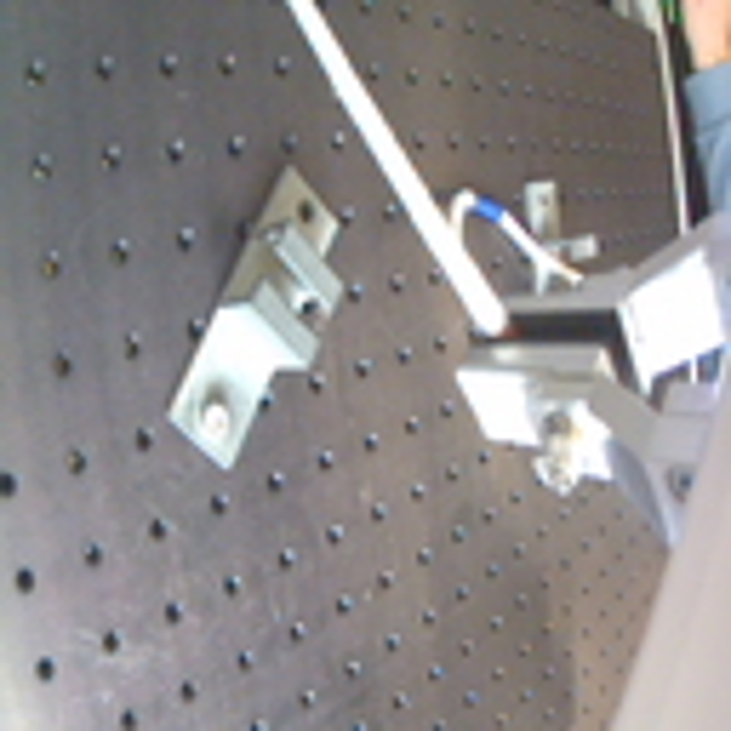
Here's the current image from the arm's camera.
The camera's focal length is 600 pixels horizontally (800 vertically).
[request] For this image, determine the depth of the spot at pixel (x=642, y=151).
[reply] 17.5 in from the camera.
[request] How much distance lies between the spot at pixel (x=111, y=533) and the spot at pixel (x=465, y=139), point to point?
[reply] It comes to 8.8 in.
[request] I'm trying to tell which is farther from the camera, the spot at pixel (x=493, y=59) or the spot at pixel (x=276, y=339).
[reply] The spot at pixel (x=493, y=59) is deeper.
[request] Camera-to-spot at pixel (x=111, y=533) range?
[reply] 7.6 in.
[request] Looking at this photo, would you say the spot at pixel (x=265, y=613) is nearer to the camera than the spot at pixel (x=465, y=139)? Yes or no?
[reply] yes
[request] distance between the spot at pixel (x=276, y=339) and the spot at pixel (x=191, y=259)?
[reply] I get 1.6 in.
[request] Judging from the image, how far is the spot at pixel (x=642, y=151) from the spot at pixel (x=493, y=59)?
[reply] Estimated: 7.8 in.
